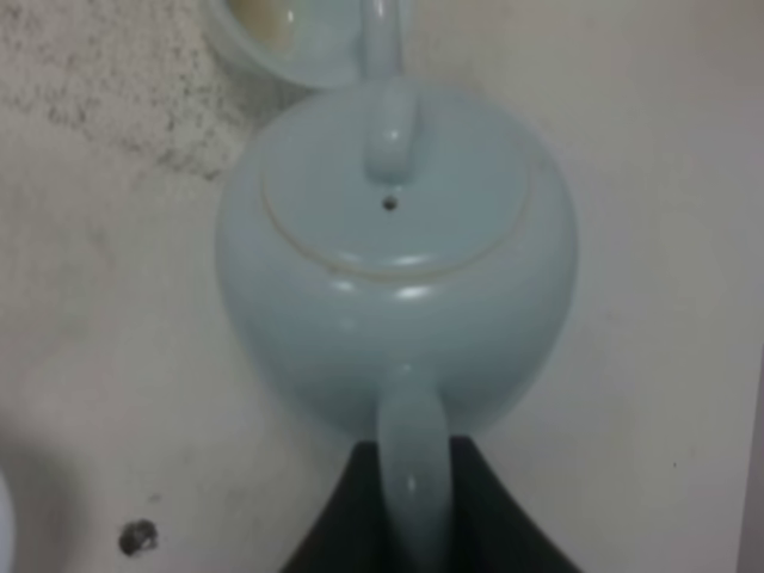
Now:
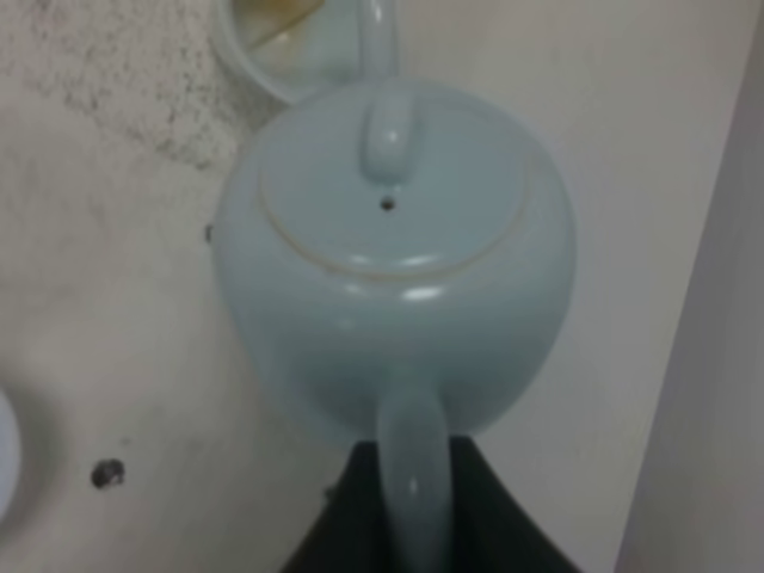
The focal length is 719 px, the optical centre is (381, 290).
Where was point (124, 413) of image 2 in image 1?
[150, 465]
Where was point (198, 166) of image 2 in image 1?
[206, 176]
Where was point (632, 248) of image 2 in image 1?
[704, 229]
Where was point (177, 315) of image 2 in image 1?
[199, 347]
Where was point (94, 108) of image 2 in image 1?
[82, 120]
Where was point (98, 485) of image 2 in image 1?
[128, 552]
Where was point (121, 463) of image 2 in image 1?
[151, 524]
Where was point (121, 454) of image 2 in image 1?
[149, 513]
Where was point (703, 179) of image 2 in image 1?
out of view
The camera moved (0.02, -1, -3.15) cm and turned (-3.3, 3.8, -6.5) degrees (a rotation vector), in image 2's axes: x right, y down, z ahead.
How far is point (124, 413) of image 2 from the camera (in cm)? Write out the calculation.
Same point in image 1: (150, 465)
Lens distortion: small
Without the rotation = (150, 465) rotated by (3.3, -3.8, 6.5) degrees = (83, 395)
Disparity in x = 83 - 124 = -41 px
Pixels from centre = 83 - 381 = -298 px
Depth = (focal length * move right - pixels from centre * move ahead) / disparity = (719 * 0.02 - (-298) * (-3.15)) / (-41) = (14.38 - 938.7) / (-41) = -924.32 / (-41) = 22.5 cm
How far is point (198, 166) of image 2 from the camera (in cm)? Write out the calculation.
Same point in image 1: (206, 176)
Lens distortion: small
Without the rotation = (206, 176) rotated by (3.3, -3.8, 6.5) degrees = (169, 108)
Disparity in y = 108 - 166 = -58 px
Pixels from centre = 108 - 290 = -182 px
Depth = (focal length * move down - pixels from centre * move ahead) / disparity = (719 * (-1) - (-182) * (-3.15)) / (-58) = (-719 - 573.3) / (-58) = -1292.3 / (-58) = 22.3 cm
